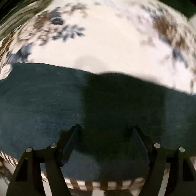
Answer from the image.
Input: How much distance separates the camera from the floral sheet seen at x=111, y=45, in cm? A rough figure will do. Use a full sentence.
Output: Relative to the camera, the floral sheet seen at x=111, y=45 sits at a depth of 15 cm.
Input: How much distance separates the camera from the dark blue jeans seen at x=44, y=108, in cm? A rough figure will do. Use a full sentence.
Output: Relative to the camera, the dark blue jeans seen at x=44, y=108 sits at a depth of 14 cm.
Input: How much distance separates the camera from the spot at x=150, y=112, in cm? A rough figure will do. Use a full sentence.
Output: Relative to the camera, the spot at x=150, y=112 sits at a depth of 13 cm.
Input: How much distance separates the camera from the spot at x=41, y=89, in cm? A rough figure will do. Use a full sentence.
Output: Relative to the camera, the spot at x=41, y=89 sits at a depth of 14 cm.
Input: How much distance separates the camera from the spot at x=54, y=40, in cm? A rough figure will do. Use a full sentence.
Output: Relative to the camera, the spot at x=54, y=40 sits at a depth of 16 cm.
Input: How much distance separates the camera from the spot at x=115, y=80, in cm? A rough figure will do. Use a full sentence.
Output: Relative to the camera, the spot at x=115, y=80 sits at a depth of 14 cm.
